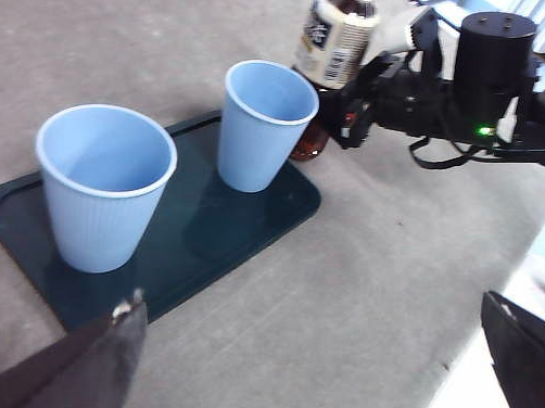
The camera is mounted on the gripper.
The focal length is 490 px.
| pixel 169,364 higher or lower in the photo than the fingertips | Lower |
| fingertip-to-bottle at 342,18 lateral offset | Right 22 millimetres |
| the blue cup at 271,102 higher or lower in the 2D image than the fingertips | Higher |
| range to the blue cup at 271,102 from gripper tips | 378 millimetres |
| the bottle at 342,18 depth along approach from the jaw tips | 347 millimetres |
